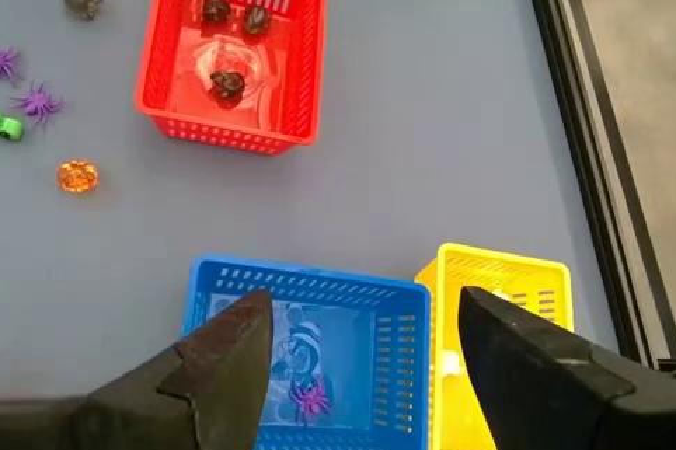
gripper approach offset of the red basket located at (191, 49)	27.7 cm
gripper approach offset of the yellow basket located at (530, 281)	22.8 cm
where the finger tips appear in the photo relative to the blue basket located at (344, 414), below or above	above
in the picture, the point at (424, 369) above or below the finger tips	below
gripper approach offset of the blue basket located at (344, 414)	15.9 cm
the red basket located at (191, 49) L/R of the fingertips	left
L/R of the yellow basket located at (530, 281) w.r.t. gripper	right
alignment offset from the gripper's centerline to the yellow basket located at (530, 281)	right: 15.4 cm; down: 10.1 cm
